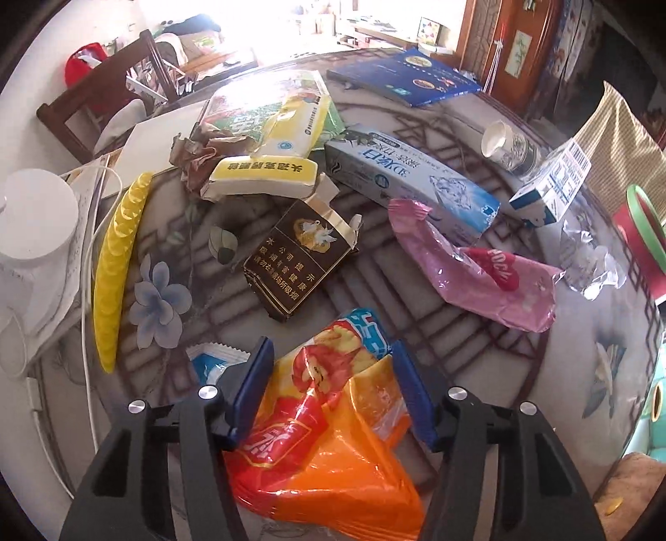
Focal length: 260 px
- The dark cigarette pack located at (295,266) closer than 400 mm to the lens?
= Yes
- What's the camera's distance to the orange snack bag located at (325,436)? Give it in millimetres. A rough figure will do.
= 86
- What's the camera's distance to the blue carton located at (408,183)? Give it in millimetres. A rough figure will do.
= 173
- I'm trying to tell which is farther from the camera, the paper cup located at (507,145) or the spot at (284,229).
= paper cup located at (507,145)
